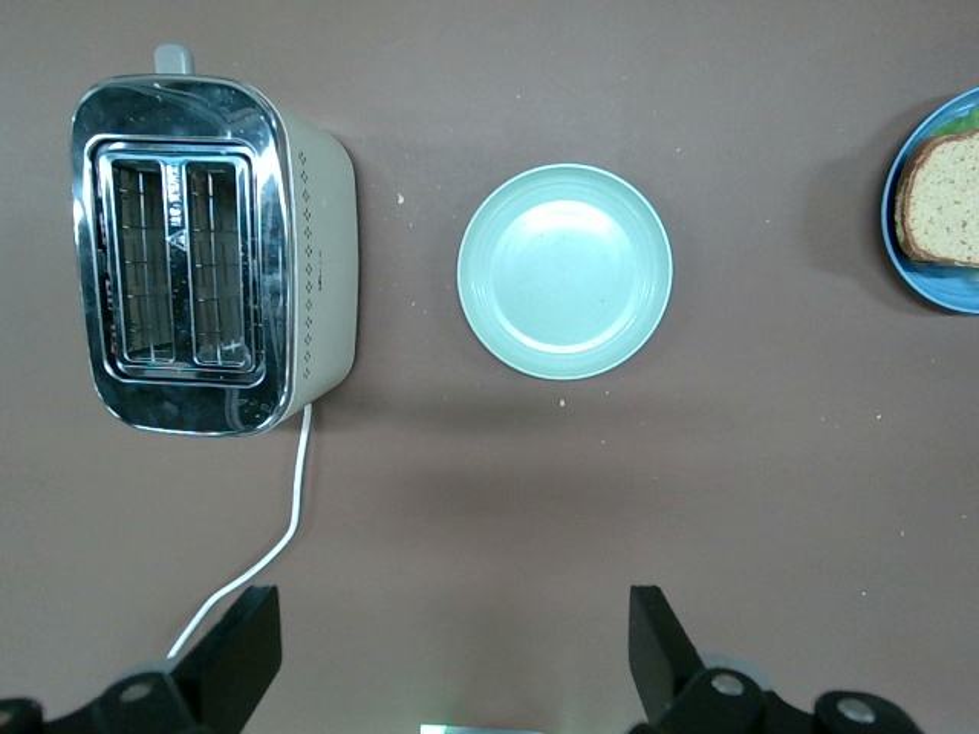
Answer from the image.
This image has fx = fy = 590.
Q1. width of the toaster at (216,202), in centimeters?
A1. Probably around 21.5 centimeters.

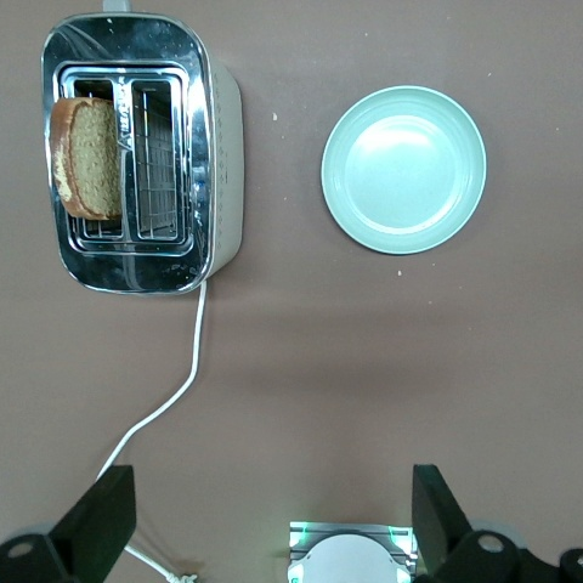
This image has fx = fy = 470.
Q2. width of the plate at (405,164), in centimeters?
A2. Probably around 19.8 centimeters.

